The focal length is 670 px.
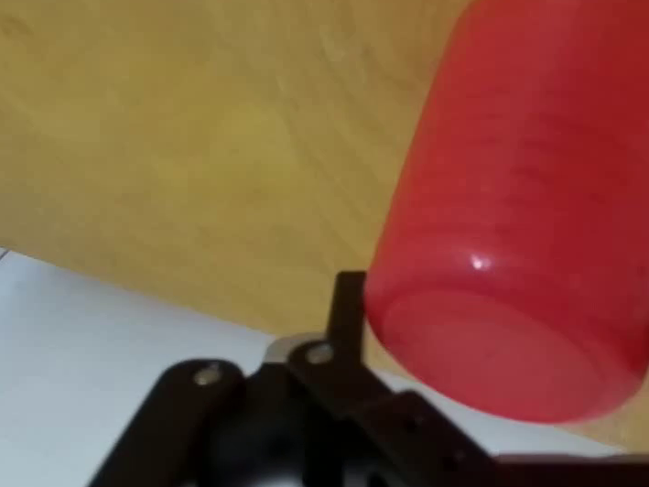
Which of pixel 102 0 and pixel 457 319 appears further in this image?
pixel 102 0

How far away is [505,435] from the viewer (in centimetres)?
35.0

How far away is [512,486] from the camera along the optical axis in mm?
78

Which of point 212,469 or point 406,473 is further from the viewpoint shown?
point 212,469

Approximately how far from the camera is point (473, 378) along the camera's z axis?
138 mm

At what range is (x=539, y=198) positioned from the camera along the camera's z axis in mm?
118

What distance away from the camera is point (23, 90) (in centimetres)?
31.1

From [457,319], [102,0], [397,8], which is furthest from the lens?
[102,0]

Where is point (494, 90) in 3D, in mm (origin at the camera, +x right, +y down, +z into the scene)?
(34, -31, 131)

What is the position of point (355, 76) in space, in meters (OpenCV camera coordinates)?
(0.010, -0.052, 0.206)

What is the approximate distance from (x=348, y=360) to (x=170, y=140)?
0.191 meters

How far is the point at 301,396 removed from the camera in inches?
4.53

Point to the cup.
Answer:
[560, 139]

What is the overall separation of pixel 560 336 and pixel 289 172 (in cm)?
16.3

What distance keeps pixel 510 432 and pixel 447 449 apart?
28.4cm

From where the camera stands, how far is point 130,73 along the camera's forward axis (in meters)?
0.263

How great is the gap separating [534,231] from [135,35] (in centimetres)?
18.0

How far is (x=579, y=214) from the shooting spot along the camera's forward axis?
0.117 meters
